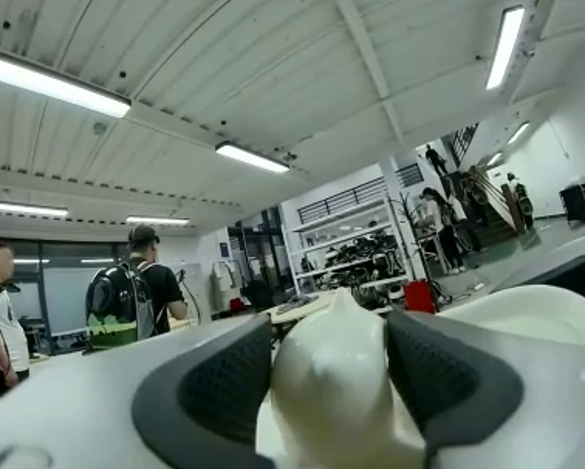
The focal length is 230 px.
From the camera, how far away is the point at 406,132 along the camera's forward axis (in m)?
3.421

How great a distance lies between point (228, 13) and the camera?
1189mm

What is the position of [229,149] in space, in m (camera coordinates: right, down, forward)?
(-0.661, -0.856, 2.302)

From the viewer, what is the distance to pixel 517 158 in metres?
3.946

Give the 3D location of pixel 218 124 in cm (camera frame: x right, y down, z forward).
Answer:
(-86.1, -121.1, 245.4)

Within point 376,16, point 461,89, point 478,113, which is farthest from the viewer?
point 478,113

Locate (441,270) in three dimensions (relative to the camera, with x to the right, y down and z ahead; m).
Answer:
(2.536, 0.683, 3.531)

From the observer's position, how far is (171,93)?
1830 millimetres

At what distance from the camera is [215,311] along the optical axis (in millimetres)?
6106

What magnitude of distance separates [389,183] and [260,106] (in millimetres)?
2466

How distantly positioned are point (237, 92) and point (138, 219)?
295.7 cm

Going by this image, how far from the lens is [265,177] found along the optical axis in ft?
13.647

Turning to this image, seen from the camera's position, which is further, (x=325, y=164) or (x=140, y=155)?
(x=325, y=164)

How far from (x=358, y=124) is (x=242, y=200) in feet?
10.132

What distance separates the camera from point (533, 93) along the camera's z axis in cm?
235.0

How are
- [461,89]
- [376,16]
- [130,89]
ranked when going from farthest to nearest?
[461,89] → [130,89] → [376,16]

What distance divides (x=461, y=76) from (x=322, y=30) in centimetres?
205.1

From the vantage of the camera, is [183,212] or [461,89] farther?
[183,212]

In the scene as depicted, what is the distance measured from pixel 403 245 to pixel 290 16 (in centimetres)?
309.8

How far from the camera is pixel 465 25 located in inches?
51.25

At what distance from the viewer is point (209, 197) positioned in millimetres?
4569

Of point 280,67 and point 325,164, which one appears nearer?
point 280,67

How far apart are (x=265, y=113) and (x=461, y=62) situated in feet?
7.969
